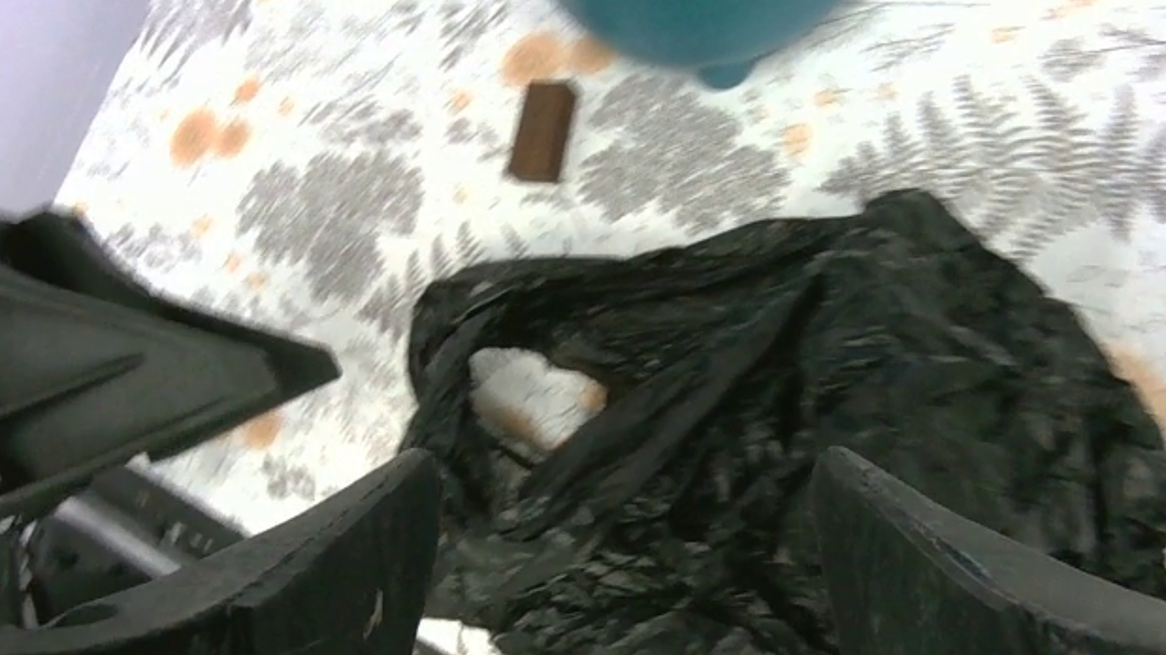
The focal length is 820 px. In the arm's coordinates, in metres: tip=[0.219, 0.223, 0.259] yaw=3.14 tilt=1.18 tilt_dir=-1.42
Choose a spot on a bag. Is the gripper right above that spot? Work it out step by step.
Bag: at (795, 337)
Going straight down, the gripper lands at: (740, 511)
Offset right in the picture: about 0.015 m
Offset up in the picture: about 0.056 m
Picture right, in the arm's axes = (cos(yaw), sin(yaw)) = (cos(3.14), sin(3.14)) = (-1.000, 0.002)
Picture up, in the arm's axes = (-sin(yaw), cos(yaw)) = (-0.002, -1.000)
Move = offset right * picture right + offset up * picture up = 0.015 * (-1.000, 0.002) + 0.056 * (-0.002, -1.000) = (-0.015, -0.056) m
Target = tip + move = (0.219, 0.223) + (-0.015, -0.056) = (0.204, 0.167) m
Length of the move = sqrt((-0.015)^2 + (-0.056)^2) = 0.058 m
Lined up (within 0.02 m)? 0.058 >= 0.02, so no
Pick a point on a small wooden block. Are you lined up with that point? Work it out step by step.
Small wooden block: at (552, 95)
Going straight down, the gripper lands at: (740, 511)
Offset right in the picture: about -0.134 m
Offset up in the picture: about 0.259 m
Picture right, in the arm's axes = (cos(yaw), sin(yaw)) = (cos(3.14), sin(3.14)) = (-1.000, 0.002)
Picture up, in the arm's axes = (-sin(yaw), cos(yaw)) = (-0.002, -1.000)
Move = offset right * picture right + offset up * picture up = -0.134 * (-1.000, 0.002) + 0.259 * (-0.002, -1.000) = (0.133, -0.259) m
Target = tip + move = (0.219, 0.223) + (0.133, -0.259) = (0.352, -0.036) m
Length of the move = sqrt(0.133^2 + (-0.259)^2) = 0.291 m
Lined up (within 0.02 m)? 0.291 >= 0.02, so no
